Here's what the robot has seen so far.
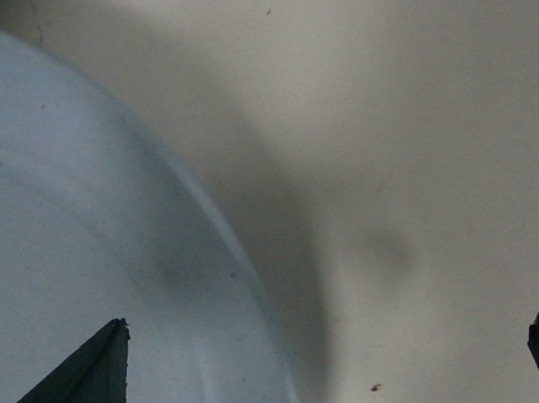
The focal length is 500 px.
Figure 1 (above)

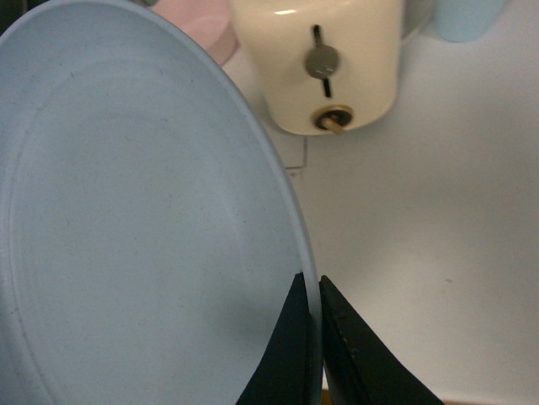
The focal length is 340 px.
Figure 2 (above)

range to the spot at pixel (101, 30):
13.1 cm
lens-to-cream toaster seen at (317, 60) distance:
22.3 cm
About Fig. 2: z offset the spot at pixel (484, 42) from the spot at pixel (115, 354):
18.7 cm
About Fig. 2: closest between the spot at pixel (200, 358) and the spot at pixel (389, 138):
the spot at pixel (200, 358)
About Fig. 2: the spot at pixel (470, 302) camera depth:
27.4 cm
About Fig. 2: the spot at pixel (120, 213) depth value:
14.7 cm
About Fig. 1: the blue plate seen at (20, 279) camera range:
13.9 cm
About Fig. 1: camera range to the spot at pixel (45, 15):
14.0 cm
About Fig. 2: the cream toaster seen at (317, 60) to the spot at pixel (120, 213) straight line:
15.9 cm
